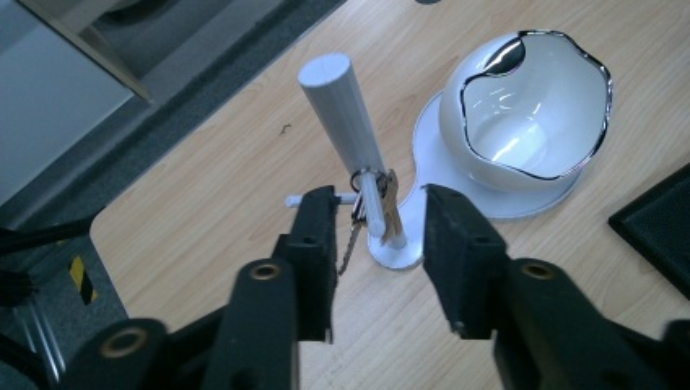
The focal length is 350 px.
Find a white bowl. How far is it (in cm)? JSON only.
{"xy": [526, 109], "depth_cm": 35.4}
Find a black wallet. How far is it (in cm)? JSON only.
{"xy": [650, 223], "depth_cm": 30.0}
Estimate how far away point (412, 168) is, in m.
0.382
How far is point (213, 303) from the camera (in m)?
0.378
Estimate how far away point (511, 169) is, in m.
0.268
